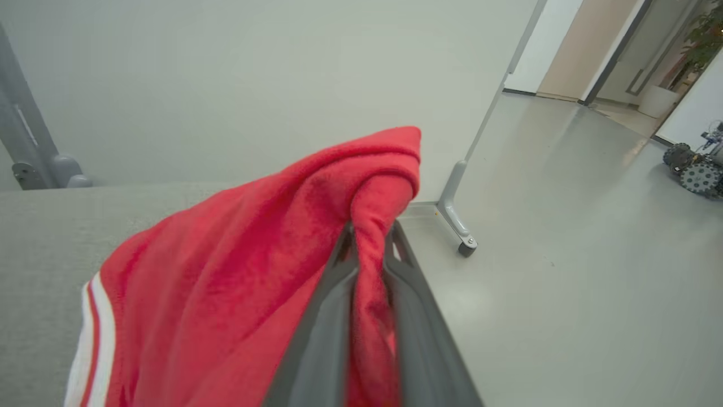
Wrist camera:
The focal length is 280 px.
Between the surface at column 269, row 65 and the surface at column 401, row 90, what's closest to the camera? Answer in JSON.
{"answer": "surface at column 269, row 65"}
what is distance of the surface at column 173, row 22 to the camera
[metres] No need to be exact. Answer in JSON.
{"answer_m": 0.42}
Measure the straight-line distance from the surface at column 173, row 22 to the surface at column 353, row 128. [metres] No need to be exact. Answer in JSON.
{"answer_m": 0.38}
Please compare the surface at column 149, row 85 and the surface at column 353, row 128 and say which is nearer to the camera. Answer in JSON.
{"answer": "surface at column 149, row 85"}
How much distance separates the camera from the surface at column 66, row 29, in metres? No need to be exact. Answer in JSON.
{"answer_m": 0.38}
